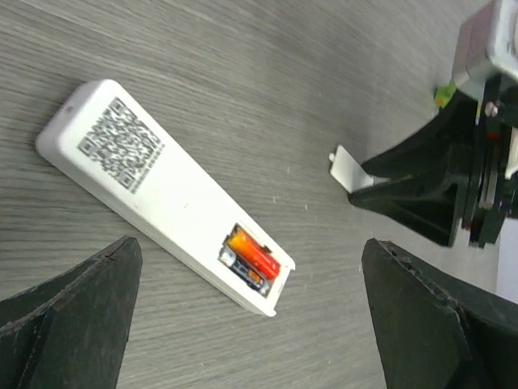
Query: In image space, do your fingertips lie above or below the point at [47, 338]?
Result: Above.
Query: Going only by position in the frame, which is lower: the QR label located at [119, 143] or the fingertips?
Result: The fingertips.
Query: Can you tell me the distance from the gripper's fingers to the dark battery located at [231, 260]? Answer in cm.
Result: 6.5 cm.
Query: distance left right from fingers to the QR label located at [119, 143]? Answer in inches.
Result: Left: 2.0 in.
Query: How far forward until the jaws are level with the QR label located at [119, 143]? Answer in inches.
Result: 1.4 in.
